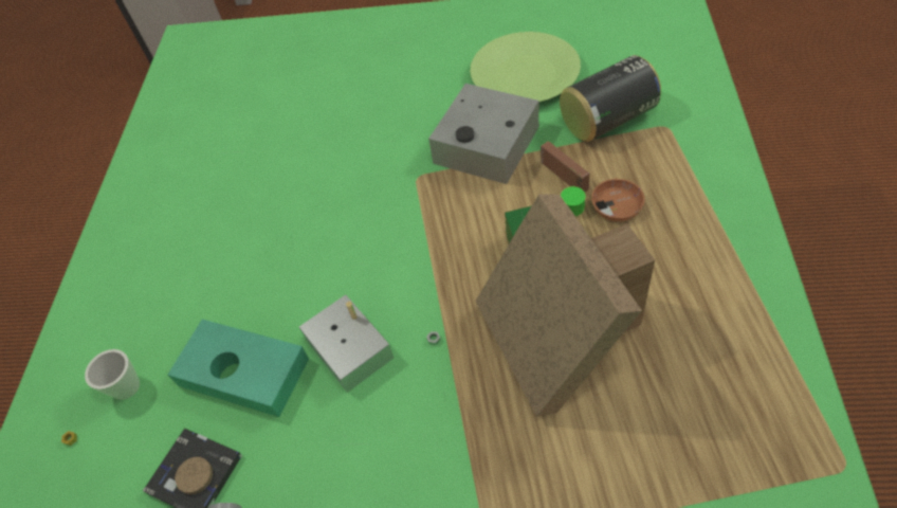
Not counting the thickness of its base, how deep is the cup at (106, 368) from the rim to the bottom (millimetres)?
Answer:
41 mm
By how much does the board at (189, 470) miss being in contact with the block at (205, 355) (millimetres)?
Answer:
42 mm
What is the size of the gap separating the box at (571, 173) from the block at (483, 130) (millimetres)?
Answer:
26 mm
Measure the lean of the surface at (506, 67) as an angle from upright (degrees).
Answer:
89°
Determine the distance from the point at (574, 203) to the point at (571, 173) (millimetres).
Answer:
45 mm
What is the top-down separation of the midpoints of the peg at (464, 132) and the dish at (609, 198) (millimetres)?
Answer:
199 mm
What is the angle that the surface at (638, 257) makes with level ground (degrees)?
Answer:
0°
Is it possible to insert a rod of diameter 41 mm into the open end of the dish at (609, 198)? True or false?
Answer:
True
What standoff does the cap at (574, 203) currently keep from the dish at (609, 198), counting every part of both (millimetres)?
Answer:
8 mm
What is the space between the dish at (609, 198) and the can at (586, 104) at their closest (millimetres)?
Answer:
63 mm
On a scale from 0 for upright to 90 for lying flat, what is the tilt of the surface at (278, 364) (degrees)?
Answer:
90°
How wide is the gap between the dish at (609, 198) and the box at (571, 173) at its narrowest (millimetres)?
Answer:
9 mm
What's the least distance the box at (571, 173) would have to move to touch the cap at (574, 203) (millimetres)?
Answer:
7 mm
